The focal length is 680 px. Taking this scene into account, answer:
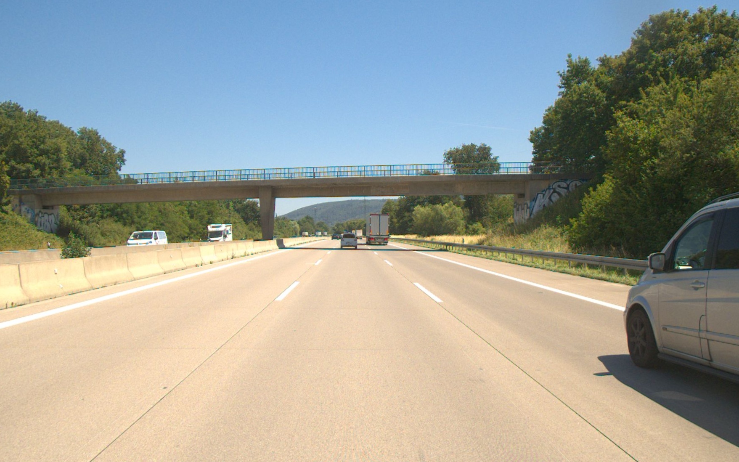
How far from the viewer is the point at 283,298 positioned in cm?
1587

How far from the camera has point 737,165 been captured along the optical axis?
2425cm

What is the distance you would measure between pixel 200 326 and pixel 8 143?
78.0 meters

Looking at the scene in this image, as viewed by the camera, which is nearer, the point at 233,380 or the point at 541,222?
the point at 233,380

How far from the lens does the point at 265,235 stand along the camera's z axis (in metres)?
66.2

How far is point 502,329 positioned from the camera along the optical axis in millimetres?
11104

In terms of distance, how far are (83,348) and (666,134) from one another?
2451 cm

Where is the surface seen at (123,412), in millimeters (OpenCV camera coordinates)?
(-2094, 1468, 5760)

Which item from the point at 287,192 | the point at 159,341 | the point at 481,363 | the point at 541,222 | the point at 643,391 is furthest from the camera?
the point at 287,192

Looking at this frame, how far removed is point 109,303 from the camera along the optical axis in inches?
578

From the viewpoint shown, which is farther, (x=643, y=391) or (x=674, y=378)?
(x=674, y=378)

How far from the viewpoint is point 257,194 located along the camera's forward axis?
6759 centimetres

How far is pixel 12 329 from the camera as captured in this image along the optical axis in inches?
419

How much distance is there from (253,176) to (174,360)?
192 ft

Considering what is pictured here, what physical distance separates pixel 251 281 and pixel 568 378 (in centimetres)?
1527

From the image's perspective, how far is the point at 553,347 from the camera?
366 inches

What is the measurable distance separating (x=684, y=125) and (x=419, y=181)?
3785cm

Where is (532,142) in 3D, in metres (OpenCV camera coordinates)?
(18.01, -9.37, 75.22)

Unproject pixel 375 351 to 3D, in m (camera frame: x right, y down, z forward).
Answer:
(0.08, 1.52, 8.98)

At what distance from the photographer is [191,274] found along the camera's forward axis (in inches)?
958

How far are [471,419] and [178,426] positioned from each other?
7.78 ft

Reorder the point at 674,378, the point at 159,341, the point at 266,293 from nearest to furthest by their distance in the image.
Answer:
the point at 674,378 → the point at 159,341 → the point at 266,293

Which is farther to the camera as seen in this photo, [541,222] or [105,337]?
[541,222]
